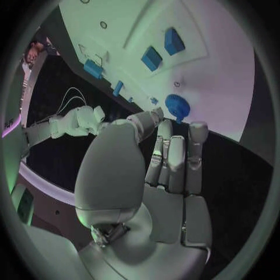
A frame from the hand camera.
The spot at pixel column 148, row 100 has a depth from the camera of 9.6 inches.
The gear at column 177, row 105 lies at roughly 5.8 inches from the camera.
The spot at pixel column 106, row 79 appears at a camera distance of 10.3 inches.
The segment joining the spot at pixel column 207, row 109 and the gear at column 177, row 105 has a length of 2.4 inches.
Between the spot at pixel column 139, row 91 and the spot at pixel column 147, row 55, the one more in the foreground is the spot at pixel column 147, row 55.
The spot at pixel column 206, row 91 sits 3.3 inches from the camera.
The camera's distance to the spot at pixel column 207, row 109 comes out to 4.4 inches.
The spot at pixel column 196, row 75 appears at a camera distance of 3.0 inches.
